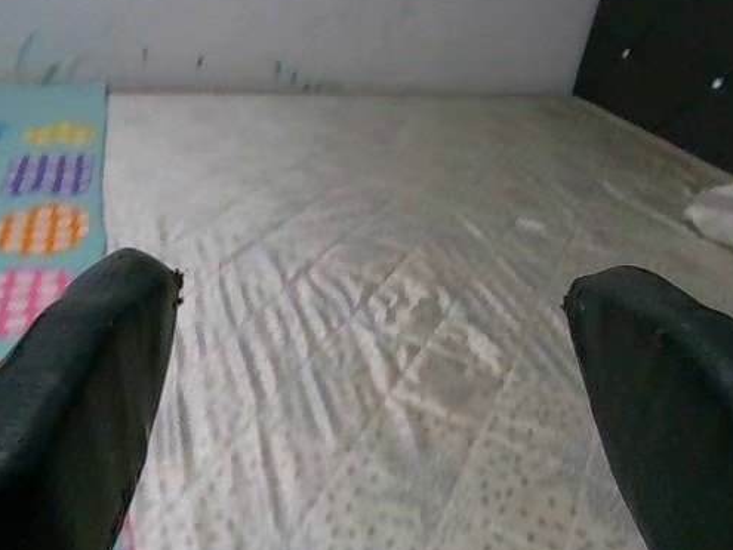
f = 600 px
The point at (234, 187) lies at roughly ninety-nine centimetres from the camera.
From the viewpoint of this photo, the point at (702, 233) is one hundred eight centimetres away.
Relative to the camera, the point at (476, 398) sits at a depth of sixty-six centimetres.
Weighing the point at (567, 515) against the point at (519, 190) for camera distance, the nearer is the point at (567, 515).
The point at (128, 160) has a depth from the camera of one hundred two centimetres.
